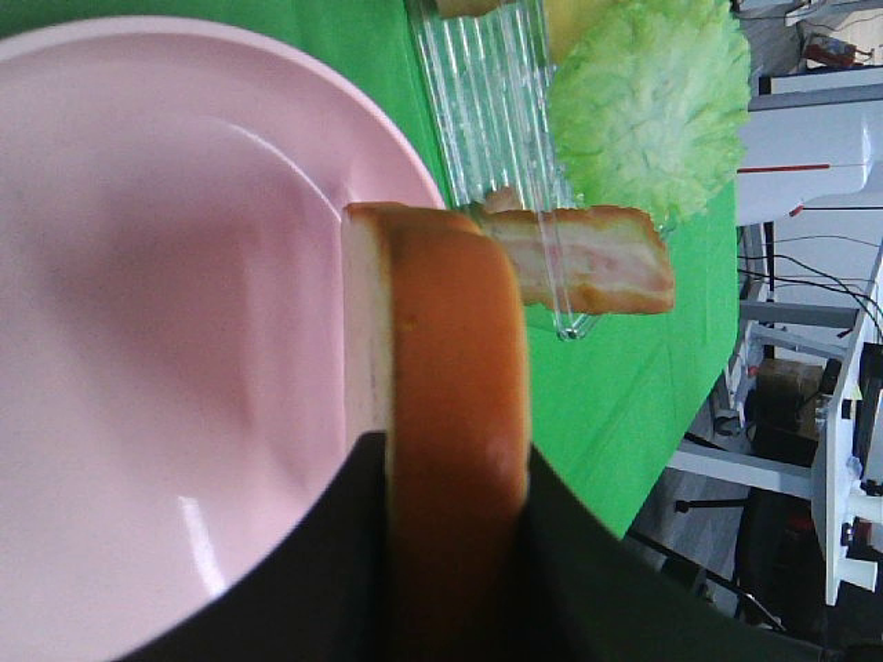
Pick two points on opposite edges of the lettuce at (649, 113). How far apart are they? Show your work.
Physical size ≈ 10.8 cm
Endpoints: (549, 113), (747, 113)
Apparent size = 747 − 549 = 198 px
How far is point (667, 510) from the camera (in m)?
2.759
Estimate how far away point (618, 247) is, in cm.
24.6
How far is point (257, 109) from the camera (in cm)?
18.8
